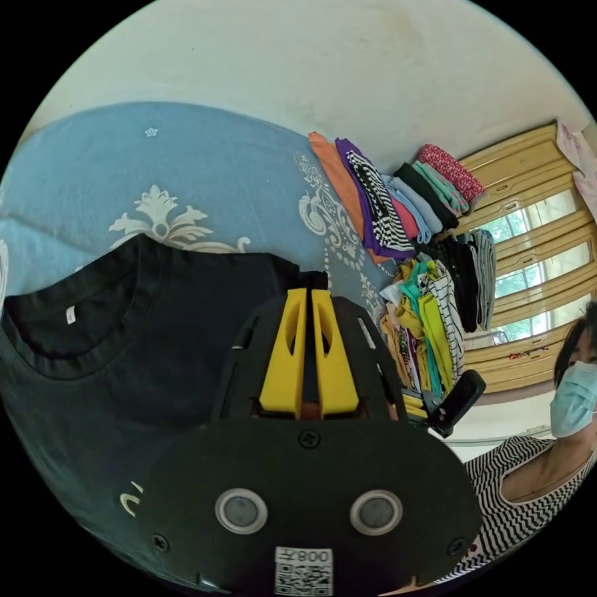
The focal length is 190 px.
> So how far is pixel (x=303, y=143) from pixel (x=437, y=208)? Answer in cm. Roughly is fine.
75 centimeters
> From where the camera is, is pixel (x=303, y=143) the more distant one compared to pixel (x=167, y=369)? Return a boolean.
true
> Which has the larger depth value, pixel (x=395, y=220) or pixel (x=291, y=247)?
pixel (x=395, y=220)
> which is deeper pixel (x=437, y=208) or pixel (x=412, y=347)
pixel (x=437, y=208)
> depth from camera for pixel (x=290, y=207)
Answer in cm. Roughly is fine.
41 centimeters
